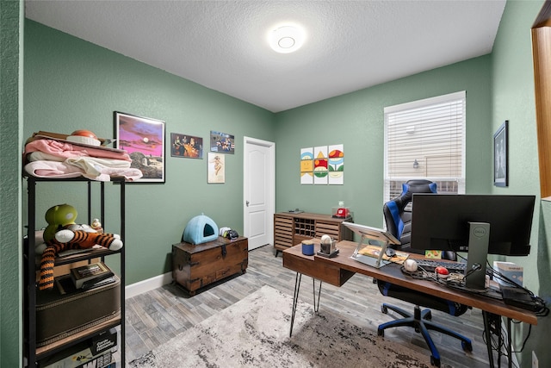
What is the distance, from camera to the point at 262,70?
2.89m

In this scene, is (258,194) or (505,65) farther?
(258,194)

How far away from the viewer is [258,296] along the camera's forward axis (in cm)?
252

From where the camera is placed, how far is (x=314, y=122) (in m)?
4.08

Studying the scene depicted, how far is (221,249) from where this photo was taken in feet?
9.34

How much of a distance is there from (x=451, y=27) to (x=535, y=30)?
1246mm

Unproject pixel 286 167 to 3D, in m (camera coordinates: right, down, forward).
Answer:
(0.23, -0.35, 4.52)

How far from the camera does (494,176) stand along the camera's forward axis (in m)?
2.34

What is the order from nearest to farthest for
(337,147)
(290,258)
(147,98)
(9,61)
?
(9,61) → (290,258) → (147,98) → (337,147)

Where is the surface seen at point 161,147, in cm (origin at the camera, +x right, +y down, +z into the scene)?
(-152, -48, 282)

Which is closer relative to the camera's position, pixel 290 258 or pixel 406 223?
pixel 290 258

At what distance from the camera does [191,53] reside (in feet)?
8.20

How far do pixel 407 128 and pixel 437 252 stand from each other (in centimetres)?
185

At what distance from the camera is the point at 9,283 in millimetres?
792

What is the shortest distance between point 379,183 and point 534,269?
2.10m

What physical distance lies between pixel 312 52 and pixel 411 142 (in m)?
1.91

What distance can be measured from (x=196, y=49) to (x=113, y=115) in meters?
1.24

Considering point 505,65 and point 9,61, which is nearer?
point 9,61

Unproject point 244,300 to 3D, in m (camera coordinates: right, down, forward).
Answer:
(-0.35, 1.35, 2.45)

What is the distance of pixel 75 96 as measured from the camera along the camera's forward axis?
2.20 metres

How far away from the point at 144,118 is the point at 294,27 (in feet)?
6.80

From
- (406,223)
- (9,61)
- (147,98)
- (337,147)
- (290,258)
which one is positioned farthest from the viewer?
(337,147)

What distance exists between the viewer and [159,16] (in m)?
1.96
